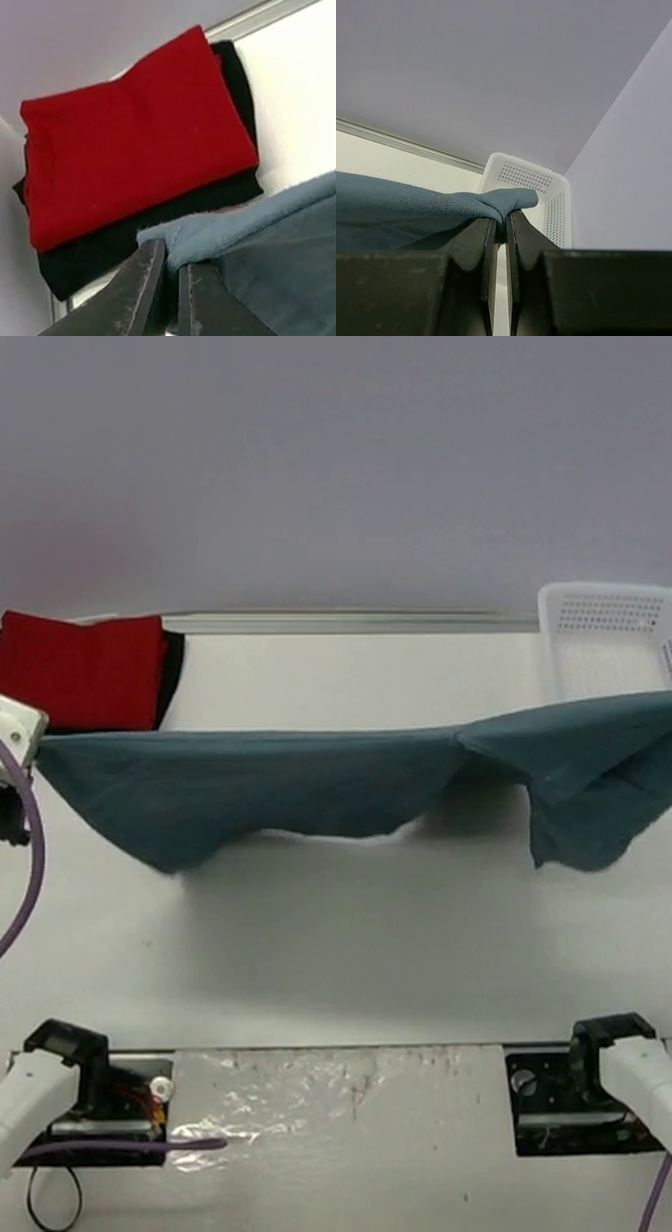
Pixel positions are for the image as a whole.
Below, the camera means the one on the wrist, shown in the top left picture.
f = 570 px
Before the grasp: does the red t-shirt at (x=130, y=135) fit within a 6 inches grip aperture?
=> Nope.
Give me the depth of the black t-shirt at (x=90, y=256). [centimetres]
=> 63.6
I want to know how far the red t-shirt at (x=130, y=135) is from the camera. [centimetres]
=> 65.0
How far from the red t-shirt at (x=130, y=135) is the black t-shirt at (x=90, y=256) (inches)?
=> 5.6
